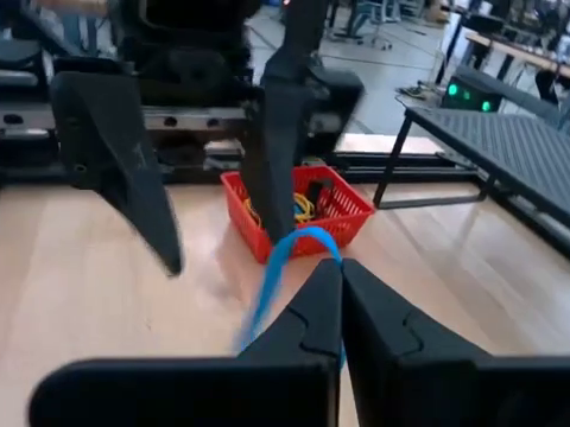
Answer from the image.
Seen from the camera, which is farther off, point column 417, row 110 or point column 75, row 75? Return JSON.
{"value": "point column 417, row 110"}
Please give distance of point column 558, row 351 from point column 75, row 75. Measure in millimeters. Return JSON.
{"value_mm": 478}
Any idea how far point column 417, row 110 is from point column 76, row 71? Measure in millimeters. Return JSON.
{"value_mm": 410}
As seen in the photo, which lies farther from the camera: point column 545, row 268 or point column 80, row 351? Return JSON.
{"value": "point column 545, row 268"}
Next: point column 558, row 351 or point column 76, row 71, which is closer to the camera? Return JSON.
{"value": "point column 76, row 71"}
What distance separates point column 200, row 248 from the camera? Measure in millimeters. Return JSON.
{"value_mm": 427}
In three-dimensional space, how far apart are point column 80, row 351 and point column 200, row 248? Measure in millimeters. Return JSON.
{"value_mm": 154}
